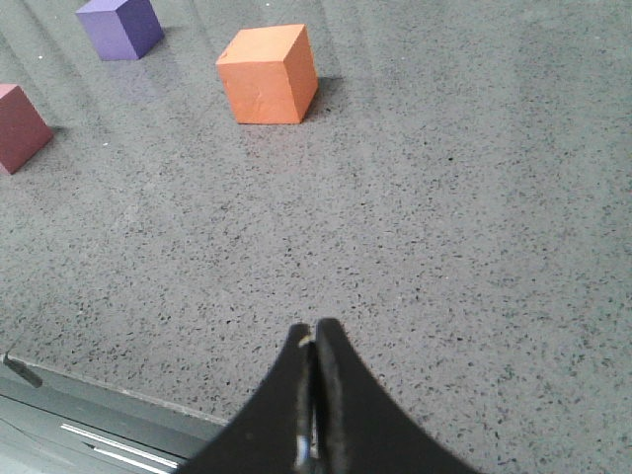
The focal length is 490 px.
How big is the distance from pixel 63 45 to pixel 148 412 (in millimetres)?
568

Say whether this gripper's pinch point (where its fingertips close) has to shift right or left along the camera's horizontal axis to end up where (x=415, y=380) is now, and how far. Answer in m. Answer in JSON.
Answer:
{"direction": "right", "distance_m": 0.048}

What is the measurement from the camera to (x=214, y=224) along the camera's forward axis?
0.35 metres

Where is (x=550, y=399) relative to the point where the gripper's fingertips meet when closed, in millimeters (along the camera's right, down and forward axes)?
(105, 47, 107)

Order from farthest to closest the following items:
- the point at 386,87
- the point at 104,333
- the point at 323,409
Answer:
the point at 386,87, the point at 104,333, the point at 323,409

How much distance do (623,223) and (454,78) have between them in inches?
7.64

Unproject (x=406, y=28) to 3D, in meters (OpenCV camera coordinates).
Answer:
(0.095, -0.202, 0.499)

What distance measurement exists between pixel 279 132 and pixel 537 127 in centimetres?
20.1

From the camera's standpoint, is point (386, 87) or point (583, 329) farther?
point (386, 87)

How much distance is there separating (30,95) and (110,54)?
0.336 ft

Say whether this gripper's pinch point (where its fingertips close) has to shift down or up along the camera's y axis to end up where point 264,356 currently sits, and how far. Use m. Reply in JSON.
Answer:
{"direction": "down", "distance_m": 0.041}

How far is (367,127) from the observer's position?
396 mm

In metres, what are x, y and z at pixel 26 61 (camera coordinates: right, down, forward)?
(-0.379, -0.216, 0.648)

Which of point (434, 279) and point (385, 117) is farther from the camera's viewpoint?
point (385, 117)

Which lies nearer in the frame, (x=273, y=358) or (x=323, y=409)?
(x=323, y=409)

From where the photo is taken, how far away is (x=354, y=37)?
51.1cm

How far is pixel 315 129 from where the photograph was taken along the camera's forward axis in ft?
1.34

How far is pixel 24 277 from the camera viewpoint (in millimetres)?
355

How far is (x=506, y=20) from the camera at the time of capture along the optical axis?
46.9 centimetres

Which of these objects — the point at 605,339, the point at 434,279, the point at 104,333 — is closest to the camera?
the point at 605,339

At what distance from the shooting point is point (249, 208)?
0.36 meters

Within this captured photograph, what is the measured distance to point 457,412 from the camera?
228 mm

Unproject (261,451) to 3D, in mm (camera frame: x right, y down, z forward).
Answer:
(-7, 30, 65)

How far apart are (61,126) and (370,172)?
1.106 ft

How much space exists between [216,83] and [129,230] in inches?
8.05

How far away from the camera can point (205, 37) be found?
58.8cm

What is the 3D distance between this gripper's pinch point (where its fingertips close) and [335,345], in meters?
0.02
